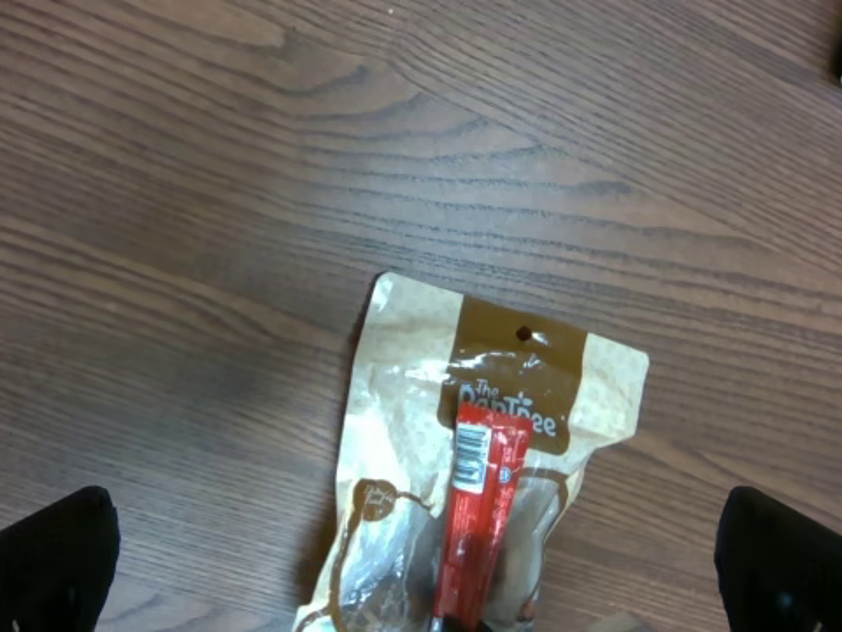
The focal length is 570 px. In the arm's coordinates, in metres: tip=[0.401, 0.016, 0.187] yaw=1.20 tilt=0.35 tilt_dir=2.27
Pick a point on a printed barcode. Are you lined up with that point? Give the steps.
Printed barcode: pixel (472, 436)
Where the gripper would land: (340, 327)
Gap right in the picture ~ 0.059 m
Gap up in the picture ~ -0.046 m
Picture right, in the arm's axes = (cos(yaw), sin(yaw)) = (cos(1.20), sin(1.20)) = (0.362, 0.932)
Picture up, in the arm's axes = (-sin(yaw), cos(yaw)) = (-0.932, 0.362)
Move = gap right * picture right + gap up * picture up = 0.059 * (0.362, 0.932) + (-0.046) * (-0.932, 0.362) = (0.064, 0.038) m
Goal = tip + move = (0.401, 0.016) + (0.064, 0.038) = (0.465, 0.054) m
Length of the move = sqrt(0.064**2 + 0.038**2) = 0.074 m
Lined up (within 0.02 m)? 0.074 >= 0.02, so no
